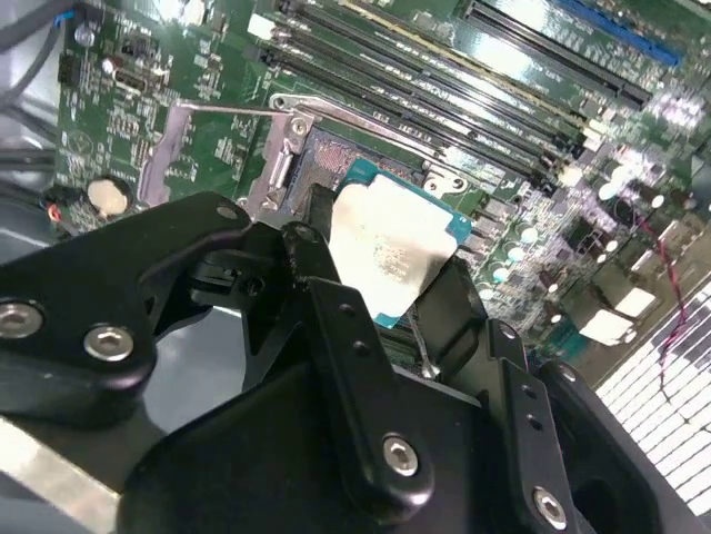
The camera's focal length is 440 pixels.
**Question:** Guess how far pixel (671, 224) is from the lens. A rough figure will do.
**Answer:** 21 centimeters.

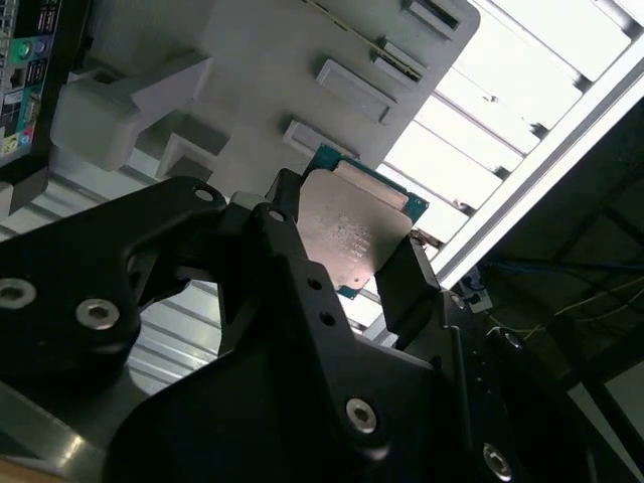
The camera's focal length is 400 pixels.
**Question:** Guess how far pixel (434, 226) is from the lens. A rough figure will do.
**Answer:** 34 centimeters.

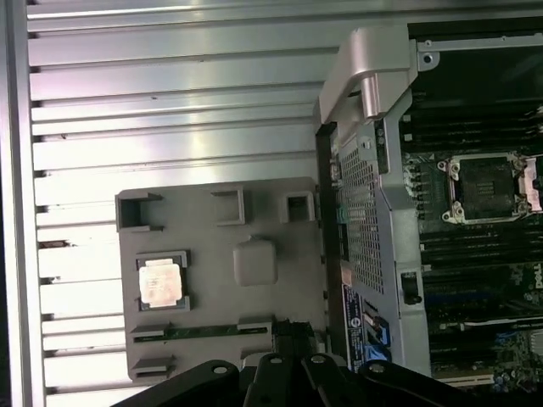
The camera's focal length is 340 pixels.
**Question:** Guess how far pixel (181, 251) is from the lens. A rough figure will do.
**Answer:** 35 centimeters.

